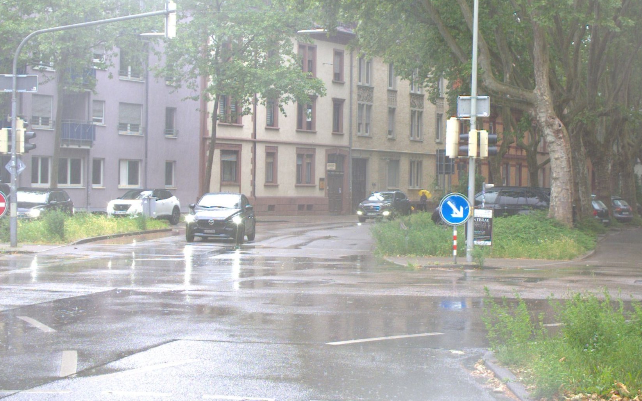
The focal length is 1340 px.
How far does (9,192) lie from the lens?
29.8 metres

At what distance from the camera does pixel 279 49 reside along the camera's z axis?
6854 cm

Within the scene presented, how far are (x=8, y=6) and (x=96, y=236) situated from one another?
18.2 metres

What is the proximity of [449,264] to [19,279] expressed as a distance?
382 inches

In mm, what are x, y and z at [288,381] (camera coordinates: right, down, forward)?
(-245, 1350, 10059)

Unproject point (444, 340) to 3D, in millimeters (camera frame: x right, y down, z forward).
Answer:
(2539, 2864, 27581)

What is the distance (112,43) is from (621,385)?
1873 inches

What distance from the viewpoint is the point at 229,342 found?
12.4m

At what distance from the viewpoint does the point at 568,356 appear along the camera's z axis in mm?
10735

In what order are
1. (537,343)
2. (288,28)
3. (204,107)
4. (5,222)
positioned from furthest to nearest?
(204,107) > (288,28) > (5,222) > (537,343)

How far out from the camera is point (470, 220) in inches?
1089

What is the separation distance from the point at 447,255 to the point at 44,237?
10821 mm

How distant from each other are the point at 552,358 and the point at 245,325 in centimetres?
415

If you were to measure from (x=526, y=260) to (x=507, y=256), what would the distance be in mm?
1424

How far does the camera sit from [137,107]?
67462mm

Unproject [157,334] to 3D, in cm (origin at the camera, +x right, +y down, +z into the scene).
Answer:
(-156, 127, 1273)

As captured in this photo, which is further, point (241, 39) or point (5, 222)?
point (241, 39)

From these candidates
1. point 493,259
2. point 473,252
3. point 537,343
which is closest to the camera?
point 537,343

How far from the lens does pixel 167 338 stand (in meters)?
12.4

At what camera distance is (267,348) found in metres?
12.0

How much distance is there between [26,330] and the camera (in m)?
29.8

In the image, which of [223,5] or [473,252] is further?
[223,5]
